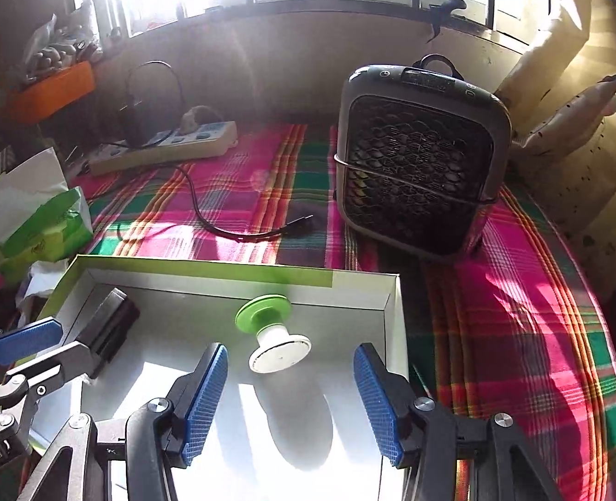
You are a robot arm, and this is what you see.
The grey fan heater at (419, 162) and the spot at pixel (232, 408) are 18.2 cm apart.
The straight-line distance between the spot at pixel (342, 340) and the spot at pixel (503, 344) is 11.7 cm.
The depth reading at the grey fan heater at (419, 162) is 16.3 cm.
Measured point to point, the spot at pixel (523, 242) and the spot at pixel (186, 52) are 59.2 cm apart.
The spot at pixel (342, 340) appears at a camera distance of 16.3 cm.
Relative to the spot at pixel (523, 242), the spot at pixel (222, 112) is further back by 24.5 cm.
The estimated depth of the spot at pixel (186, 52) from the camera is 40.0 cm.
